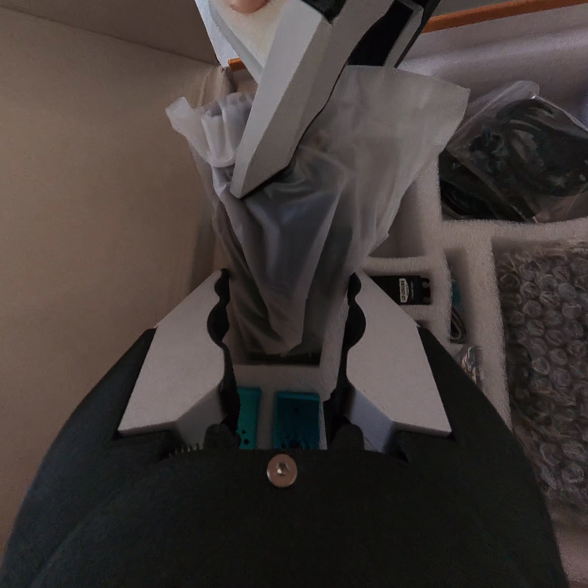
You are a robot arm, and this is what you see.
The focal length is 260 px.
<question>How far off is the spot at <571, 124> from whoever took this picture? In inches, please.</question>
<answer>Approx. 6.7 in.</answer>
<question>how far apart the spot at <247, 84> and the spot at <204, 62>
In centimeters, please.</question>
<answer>Approx. 3.5 cm.</answer>
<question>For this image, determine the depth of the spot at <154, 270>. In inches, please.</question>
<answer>Approx. 6.4 in.</answer>
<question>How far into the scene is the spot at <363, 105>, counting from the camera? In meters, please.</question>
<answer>Approx. 0.105 m.</answer>
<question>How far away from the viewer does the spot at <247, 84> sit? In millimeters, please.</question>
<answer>Approx. 209 mm.</answer>
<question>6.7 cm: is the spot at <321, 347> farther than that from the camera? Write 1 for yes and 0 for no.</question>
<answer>1</answer>
